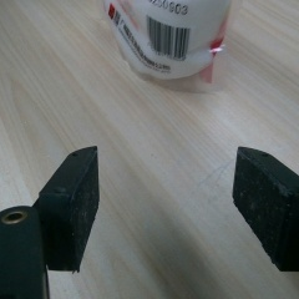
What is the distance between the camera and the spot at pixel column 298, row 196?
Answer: 0.069 m
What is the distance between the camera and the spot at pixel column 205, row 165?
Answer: 0.157 m
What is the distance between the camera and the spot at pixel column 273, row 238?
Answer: 0.076 m
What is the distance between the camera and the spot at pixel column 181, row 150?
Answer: 0.163 m
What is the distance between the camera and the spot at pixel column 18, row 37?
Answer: 0.222 m
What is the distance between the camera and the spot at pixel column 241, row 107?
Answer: 0.175 m
